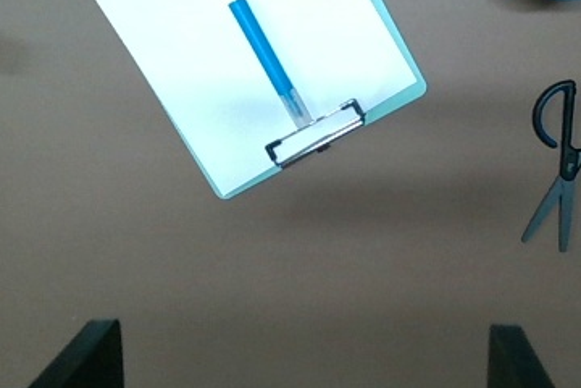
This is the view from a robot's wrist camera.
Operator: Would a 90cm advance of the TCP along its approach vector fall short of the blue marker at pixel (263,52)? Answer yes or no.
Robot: no
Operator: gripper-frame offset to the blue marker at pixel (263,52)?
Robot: left 6.4cm, up 6.7cm, forward 40.2cm
